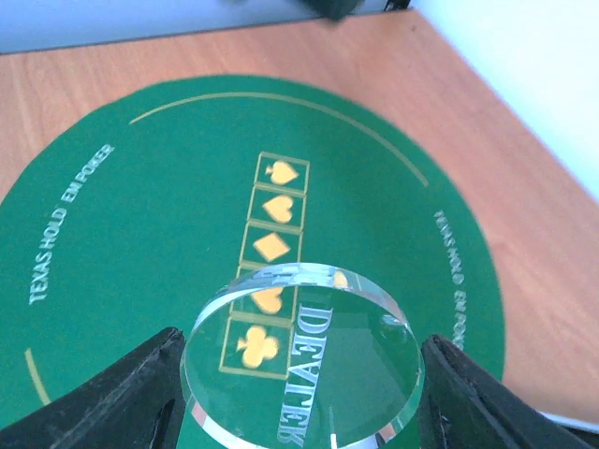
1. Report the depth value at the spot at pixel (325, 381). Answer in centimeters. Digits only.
8.6
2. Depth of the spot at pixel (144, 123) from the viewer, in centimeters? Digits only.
39.3
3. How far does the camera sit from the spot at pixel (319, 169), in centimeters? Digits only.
41.1
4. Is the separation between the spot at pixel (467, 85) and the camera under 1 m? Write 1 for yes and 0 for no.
1
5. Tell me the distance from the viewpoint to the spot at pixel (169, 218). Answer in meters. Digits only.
0.345
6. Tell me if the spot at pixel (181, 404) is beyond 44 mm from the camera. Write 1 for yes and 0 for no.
1
